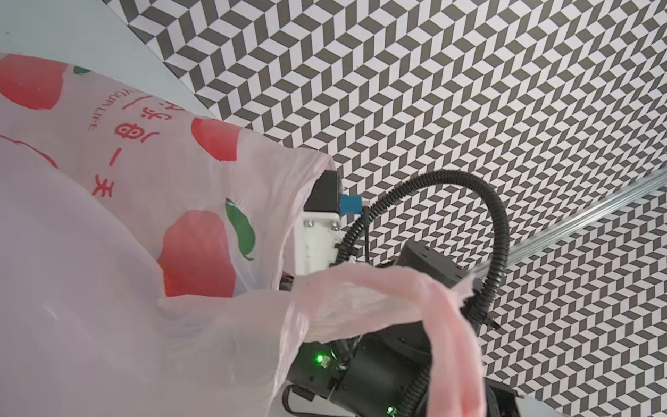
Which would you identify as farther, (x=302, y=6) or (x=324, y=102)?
(x=324, y=102)

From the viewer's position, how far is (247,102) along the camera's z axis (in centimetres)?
61.7

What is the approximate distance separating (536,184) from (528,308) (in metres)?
0.31

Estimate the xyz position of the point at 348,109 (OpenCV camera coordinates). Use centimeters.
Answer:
(3.2, -15.3, 63.5)

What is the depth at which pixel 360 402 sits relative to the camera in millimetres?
241

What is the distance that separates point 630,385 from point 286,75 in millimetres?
875

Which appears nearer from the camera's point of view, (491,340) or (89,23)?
(89,23)

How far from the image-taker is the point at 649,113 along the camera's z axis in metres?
0.69

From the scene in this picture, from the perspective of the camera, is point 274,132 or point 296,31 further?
point 274,132

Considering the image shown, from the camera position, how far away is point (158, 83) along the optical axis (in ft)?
1.79

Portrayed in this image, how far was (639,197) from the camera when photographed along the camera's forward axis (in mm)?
817

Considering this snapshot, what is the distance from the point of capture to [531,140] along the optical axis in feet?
2.30

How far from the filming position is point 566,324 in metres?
0.77

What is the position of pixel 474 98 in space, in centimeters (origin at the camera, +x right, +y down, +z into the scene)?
(25.8, -18.3, 63.4)

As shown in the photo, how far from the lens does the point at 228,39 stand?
56.2cm

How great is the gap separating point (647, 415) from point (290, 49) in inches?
35.94

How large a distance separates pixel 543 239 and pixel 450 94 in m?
0.52

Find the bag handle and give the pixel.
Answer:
(445,385)
